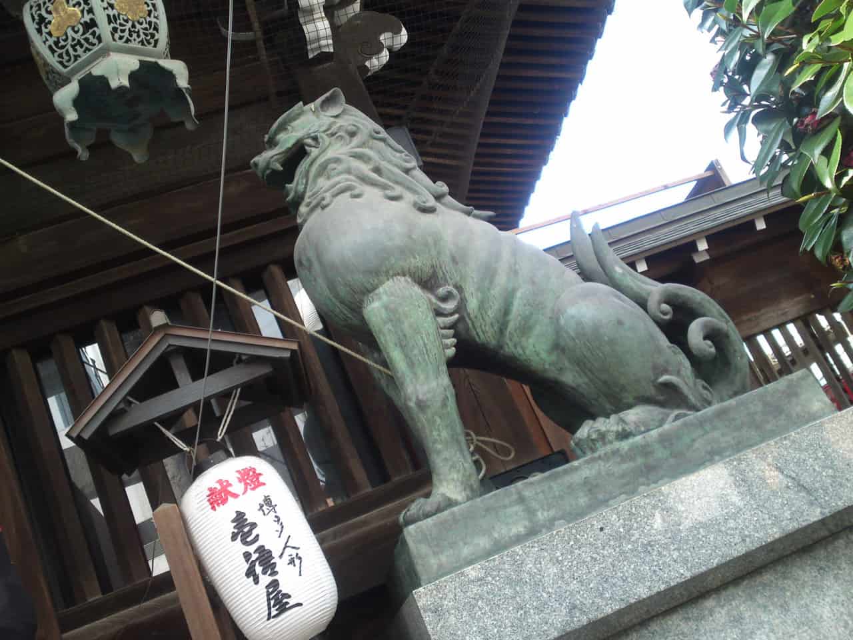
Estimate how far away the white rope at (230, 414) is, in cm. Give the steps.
Edge pixels: (238, 388), (218, 441)
Real size ≈ 25.2 cm
Size in pixels = √((238 - 218)² + (441 - 388)²) = 57 px
Focal length ≈ 800 px
Depth = focal length × real size / size in pixels = 800 × 25.2 / 57 = 353.7 cm
